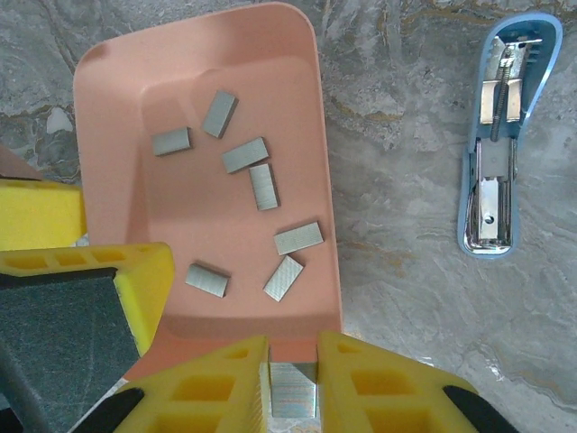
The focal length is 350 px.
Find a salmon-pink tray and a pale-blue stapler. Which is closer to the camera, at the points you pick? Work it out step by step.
Salmon-pink tray: pixel (194, 135), depth: about 21.6 cm
Pale-blue stapler: pixel (500, 135), depth: about 16.4 cm
Depths: 16.4 < 21.6
Closer to the camera: pale-blue stapler
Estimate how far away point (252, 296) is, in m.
0.212
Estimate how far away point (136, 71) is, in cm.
21.2
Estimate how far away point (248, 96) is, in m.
0.207
